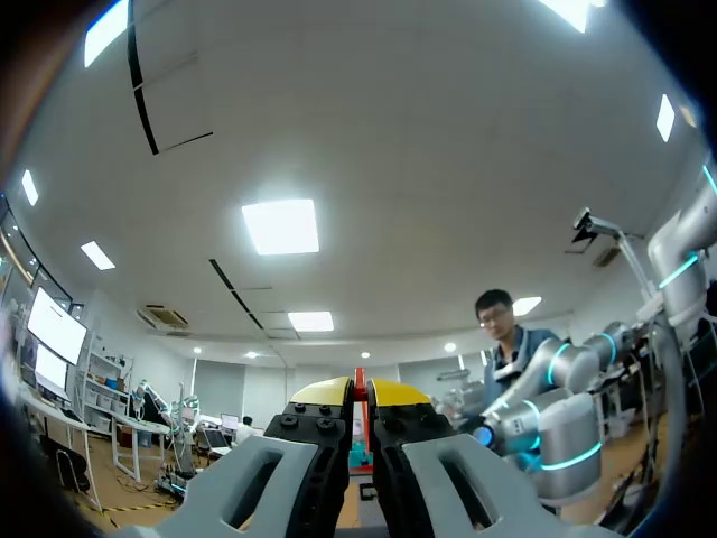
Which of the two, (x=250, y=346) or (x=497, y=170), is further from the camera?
(x=250, y=346)

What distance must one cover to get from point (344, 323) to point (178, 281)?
241.4 cm

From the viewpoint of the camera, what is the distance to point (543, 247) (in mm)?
2297

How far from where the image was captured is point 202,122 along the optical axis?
3.307ft

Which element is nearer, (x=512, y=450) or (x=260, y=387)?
(x=512, y=450)

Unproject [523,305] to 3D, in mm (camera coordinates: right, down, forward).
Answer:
(2927, 517, 3615)

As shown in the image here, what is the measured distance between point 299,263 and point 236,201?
0.905m

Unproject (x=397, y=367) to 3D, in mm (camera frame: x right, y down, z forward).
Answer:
(759, 2045, 5100)

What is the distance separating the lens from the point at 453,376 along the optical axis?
2434mm

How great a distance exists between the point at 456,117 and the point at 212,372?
6.739 m

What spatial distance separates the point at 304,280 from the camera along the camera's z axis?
2519mm

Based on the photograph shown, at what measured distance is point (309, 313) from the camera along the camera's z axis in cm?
310.8

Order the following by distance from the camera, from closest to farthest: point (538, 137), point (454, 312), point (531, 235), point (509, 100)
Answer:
1. point (509, 100)
2. point (538, 137)
3. point (531, 235)
4. point (454, 312)

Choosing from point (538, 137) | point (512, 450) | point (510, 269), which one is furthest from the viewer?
point (510, 269)

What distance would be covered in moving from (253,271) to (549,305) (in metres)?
5.436

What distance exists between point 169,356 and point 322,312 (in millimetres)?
4463

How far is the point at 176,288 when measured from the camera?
7.906ft

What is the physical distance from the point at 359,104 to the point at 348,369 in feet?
16.278

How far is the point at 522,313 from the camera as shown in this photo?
3904 mm

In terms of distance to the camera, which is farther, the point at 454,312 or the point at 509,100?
the point at 454,312

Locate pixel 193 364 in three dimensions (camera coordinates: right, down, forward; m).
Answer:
(-4.603, 2.367, 4.872)

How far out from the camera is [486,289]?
3018 mm

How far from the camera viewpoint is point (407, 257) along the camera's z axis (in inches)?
91.37
